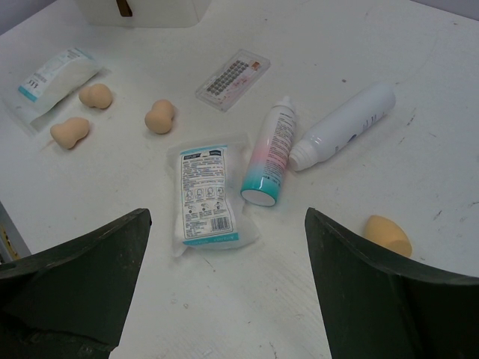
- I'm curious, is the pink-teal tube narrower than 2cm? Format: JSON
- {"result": false}
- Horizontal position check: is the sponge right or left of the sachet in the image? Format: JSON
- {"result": "right"}
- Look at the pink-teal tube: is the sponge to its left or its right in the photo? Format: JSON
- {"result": "right"}
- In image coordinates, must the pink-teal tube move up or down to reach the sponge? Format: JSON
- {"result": "down"}
